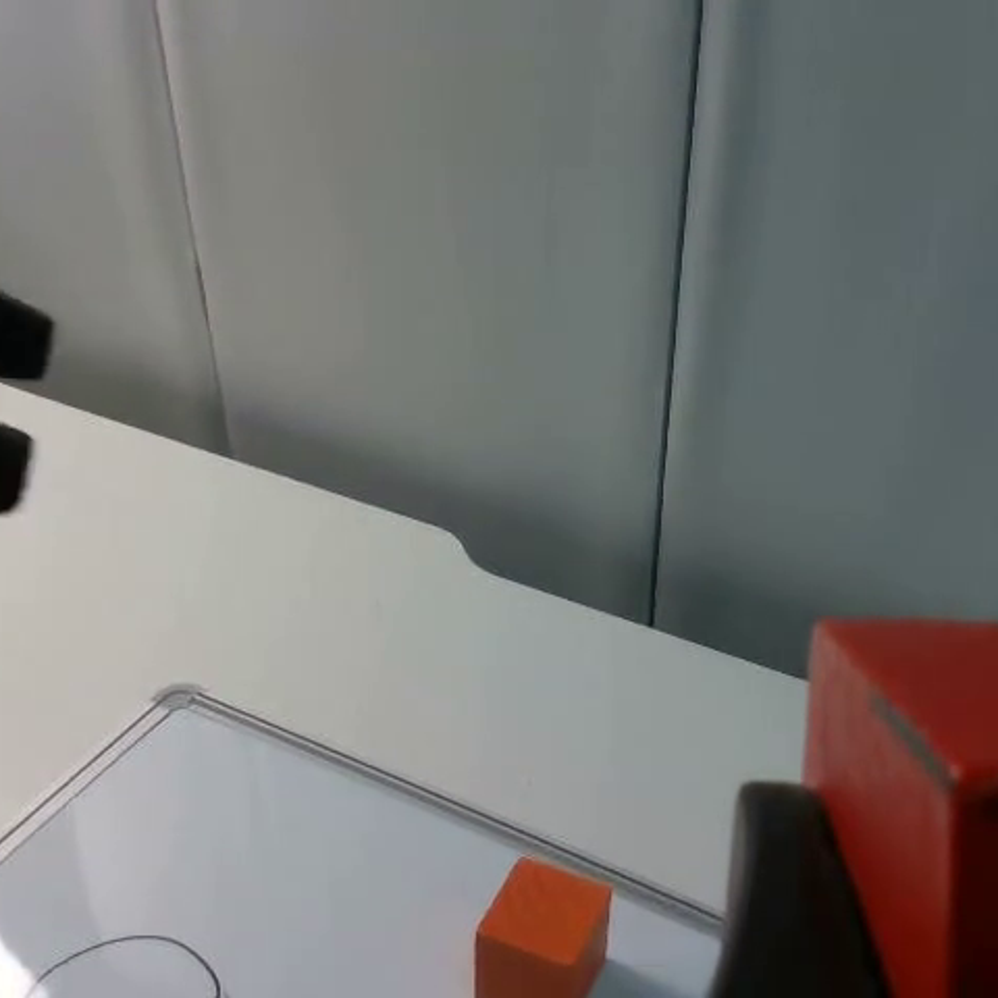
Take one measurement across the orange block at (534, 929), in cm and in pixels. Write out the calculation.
True size: about 6.1 cm
Opposite edges: (479, 926), (606, 935)
Size in pixels = sqrt((606 - 479)^2 + (935 - 926)^2) = 127 px
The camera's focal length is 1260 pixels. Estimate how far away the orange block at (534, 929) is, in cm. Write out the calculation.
Distance = focal length * true size / size in pixels = 1260 * 6.1 / 127 = 60.5 cm
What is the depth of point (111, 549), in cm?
89.8
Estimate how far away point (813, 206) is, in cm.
71.3
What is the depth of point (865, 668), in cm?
10.2
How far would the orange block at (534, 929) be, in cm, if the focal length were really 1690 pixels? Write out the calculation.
Distance = focal length * true size / size in pixels = 1690 * 6.1 / 127 = 81.2 cm
